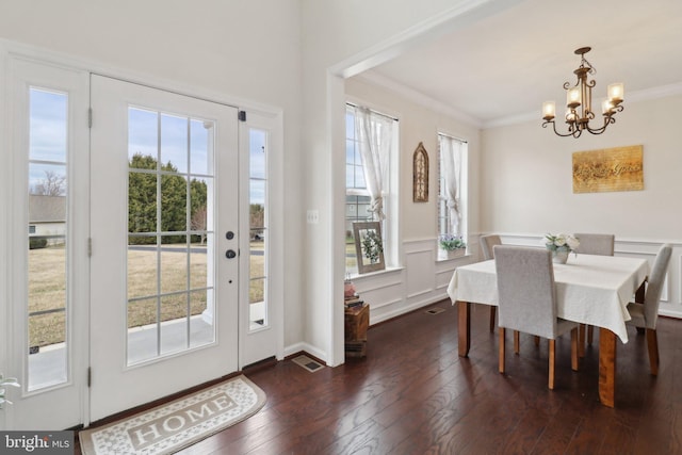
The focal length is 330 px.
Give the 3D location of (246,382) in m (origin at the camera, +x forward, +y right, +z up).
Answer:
(2.50, -0.71, -1.16)

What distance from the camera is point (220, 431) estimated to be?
76.4 inches

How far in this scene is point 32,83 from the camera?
1.78 metres

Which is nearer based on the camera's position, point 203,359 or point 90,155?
point 90,155

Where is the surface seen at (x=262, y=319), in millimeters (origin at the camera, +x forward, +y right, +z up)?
(2822, -663, -776)

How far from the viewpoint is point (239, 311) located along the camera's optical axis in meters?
2.64

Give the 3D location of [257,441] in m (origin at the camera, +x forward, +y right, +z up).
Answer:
(1.85, -0.47, -1.19)

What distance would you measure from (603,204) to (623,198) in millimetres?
220

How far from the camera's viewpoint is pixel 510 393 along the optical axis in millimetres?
2348

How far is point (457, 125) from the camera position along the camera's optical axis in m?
5.16

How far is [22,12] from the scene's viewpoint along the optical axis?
5.72 feet

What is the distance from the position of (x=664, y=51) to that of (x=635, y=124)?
1.34 m

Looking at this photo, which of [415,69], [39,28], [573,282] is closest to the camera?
[39,28]

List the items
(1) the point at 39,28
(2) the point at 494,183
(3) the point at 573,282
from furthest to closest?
(2) the point at 494,183
(3) the point at 573,282
(1) the point at 39,28

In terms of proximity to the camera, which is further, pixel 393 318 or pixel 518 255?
pixel 393 318

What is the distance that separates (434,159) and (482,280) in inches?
91.9

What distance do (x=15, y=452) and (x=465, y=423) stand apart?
2385mm

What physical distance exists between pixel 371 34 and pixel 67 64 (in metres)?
1.90

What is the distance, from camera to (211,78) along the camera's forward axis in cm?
244

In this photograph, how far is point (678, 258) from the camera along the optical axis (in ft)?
13.2

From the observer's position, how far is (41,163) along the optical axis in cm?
183

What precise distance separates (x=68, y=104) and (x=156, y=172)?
1.84ft

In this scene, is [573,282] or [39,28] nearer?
[39,28]
